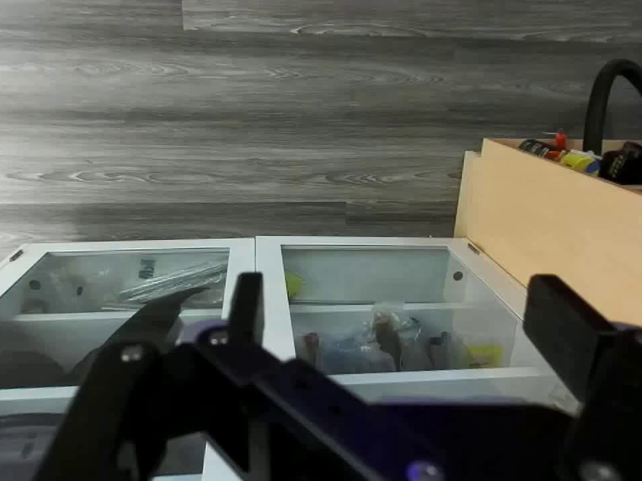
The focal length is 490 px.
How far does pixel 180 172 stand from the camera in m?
1.40

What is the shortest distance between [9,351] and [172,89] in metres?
0.76

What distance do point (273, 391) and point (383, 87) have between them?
1.39m

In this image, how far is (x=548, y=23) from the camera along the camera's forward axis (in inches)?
54.29

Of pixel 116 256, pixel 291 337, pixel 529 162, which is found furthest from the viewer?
pixel 116 256

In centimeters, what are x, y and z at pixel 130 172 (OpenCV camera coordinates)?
(-54.3, -19.6, 138.2)

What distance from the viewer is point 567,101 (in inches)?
57.94

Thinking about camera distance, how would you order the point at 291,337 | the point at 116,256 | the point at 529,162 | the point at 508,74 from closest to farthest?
the point at 291,337
the point at 529,162
the point at 116,256
the point at 508,74

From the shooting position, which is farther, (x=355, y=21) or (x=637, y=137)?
(x=637, y=137)

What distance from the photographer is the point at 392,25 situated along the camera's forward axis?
1.33 m

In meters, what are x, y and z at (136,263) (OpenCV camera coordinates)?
(-0.499, 0.062, 1.311)

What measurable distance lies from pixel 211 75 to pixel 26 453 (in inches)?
38.57

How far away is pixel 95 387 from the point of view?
0.10 metres

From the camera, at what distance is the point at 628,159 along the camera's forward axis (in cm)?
130.3

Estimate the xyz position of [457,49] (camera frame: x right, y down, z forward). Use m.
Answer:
(0.376, -0.530, 1.376)

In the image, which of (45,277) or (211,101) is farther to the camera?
(211,101)

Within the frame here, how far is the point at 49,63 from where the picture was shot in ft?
4.09

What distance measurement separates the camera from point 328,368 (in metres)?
1.04

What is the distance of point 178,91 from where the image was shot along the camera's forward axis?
1318mm

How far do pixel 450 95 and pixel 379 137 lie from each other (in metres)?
0.23

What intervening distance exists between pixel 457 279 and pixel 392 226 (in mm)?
277

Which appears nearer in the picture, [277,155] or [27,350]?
[27,350]

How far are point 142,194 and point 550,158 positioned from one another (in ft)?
3.58
